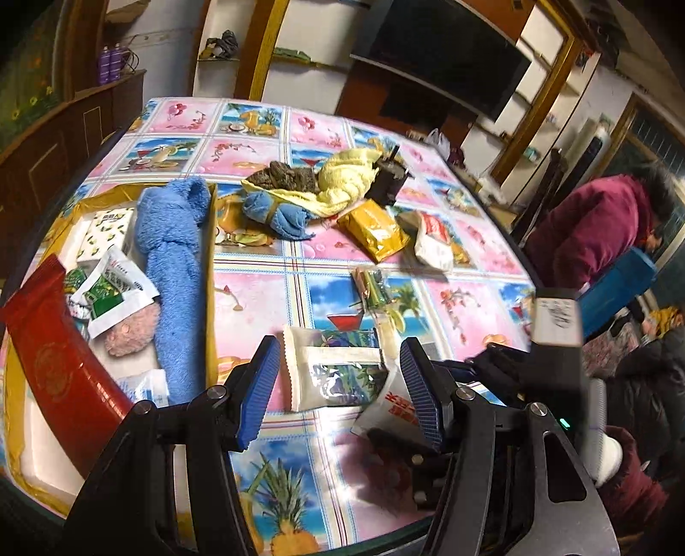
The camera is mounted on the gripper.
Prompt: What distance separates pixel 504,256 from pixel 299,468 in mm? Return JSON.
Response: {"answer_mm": 476}

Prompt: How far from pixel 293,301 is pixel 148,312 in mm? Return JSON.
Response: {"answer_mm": 125}

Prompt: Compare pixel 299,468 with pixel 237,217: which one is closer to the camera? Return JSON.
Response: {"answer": "pixel 299,468"}

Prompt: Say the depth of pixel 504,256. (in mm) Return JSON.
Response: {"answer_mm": 431}

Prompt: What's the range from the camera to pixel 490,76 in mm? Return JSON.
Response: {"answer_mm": 1166}

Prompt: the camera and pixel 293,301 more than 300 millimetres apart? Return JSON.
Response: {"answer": false}

